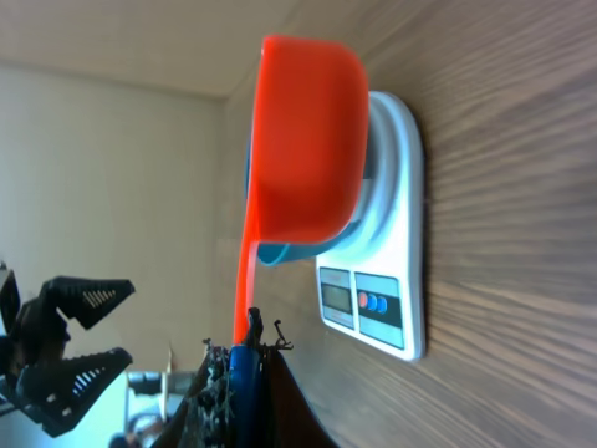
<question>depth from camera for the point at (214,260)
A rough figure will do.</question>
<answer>42 in</answer>
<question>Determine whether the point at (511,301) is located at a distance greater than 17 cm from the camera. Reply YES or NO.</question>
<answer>YES</answer>
